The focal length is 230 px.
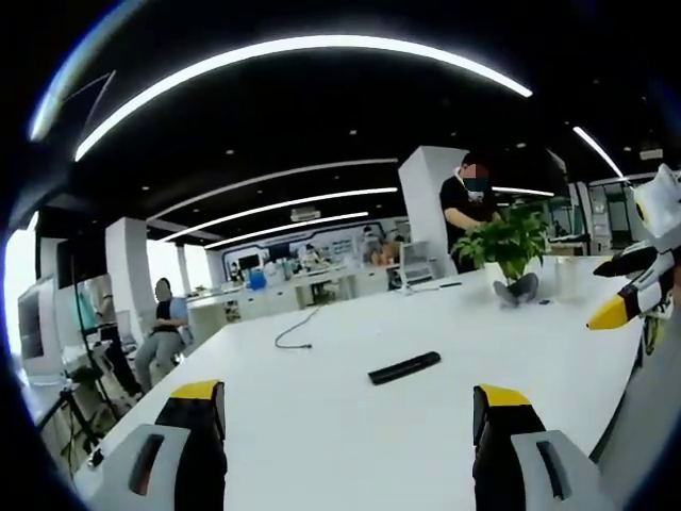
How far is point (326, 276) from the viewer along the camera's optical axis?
308.1 cm

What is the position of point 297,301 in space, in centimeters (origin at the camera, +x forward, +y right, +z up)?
(275.7, -69.3, -33.3)

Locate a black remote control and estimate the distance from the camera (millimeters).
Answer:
(403, 367), 405 millimeters

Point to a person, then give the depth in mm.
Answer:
[467,208], 1421 mm

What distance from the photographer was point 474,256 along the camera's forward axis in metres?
0.73

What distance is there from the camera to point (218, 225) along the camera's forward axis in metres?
4.50

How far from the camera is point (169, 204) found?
2.96 meters

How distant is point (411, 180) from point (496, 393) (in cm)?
399.2

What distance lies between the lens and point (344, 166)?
3.79m

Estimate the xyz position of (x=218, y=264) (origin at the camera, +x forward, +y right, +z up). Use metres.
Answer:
(4.980, -3.393, 0.272)

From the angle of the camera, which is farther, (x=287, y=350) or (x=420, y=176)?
(x=420, y=176)

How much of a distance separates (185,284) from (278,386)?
17.453 feet

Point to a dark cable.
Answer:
(308, 346)

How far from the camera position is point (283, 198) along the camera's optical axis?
4655 mm

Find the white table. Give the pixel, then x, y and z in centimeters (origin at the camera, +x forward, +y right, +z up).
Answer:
(341, 437), at (25.8, -1.6, -22.8)

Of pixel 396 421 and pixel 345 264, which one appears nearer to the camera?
pixel 396 421

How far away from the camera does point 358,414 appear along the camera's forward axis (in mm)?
305

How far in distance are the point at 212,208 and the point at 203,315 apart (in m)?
2.44

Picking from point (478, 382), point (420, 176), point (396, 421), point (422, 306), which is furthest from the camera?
point (420, 176)

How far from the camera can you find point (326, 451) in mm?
229

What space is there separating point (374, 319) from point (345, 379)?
0.38 meters

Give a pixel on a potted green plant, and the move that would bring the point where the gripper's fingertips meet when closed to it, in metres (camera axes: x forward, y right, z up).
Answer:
(509, 251), offset (0.488, 0.521, 0.128)
